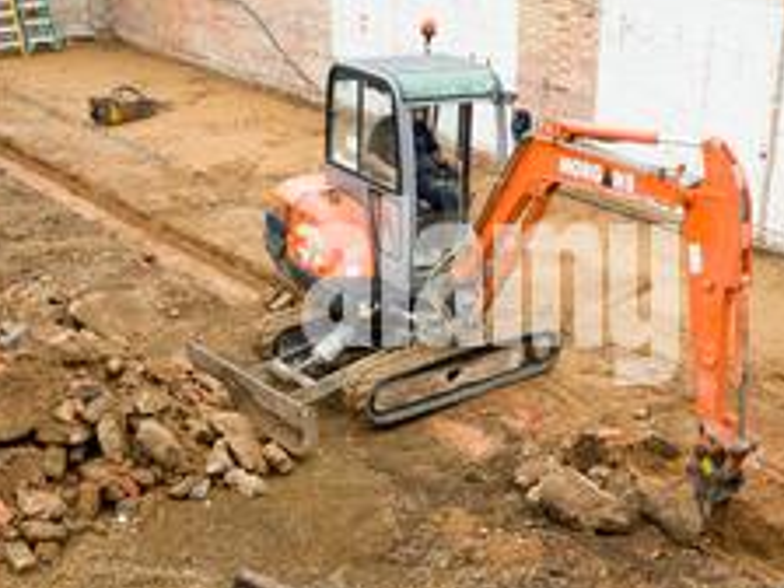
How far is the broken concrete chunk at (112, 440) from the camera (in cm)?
838.3
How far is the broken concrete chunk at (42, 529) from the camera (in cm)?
775.8
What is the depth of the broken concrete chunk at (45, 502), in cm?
791.8
